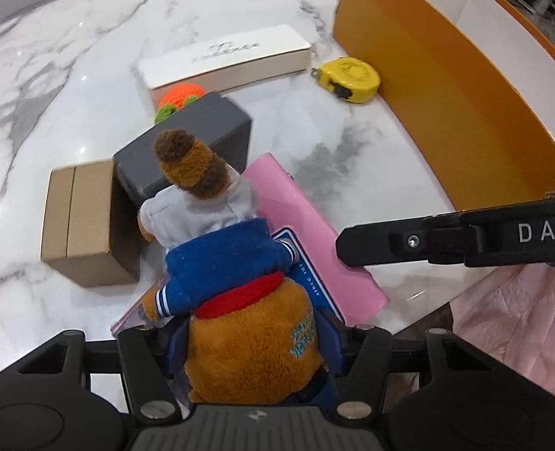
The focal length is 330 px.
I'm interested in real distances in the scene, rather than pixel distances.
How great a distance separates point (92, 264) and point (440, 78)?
11.13 inches

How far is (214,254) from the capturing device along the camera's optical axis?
126 millimetres

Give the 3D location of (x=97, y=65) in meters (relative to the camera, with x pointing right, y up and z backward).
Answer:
(-0.189, 0.173, -0.291)

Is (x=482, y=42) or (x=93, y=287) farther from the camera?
(x=482, y=42)

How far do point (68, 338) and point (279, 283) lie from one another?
0.084 metres

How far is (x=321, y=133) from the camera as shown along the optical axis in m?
0.282

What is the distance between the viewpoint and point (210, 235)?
0.414 feet

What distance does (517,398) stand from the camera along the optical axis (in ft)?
0.175

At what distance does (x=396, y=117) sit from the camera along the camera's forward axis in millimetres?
305

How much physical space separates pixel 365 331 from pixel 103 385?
172 millimetres

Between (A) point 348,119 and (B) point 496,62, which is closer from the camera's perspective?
(A) point 348,119

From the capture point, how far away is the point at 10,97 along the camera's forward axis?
0.263 metres

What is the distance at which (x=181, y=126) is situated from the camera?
17.3 cm

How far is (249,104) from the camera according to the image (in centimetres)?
28.5

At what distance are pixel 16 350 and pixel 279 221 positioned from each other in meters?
0.206

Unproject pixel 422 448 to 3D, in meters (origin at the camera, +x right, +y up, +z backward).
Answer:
(0.027, -0.040, -0.047)

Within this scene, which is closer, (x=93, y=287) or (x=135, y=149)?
(x=135, y=149)

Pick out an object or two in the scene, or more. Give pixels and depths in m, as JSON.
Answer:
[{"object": "cardboard box", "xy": [86, 224], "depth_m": 0.158}, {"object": "brown plush toy", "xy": [229, 255], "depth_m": 0.128}, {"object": "grey box", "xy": [215, 124], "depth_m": 0.175}, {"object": "pink case", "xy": [292, 219], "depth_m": 0.174}, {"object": "yellow tape measure", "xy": [348, 76], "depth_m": 0.291}, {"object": "long white box", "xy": [225, 58], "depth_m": 0.267}]
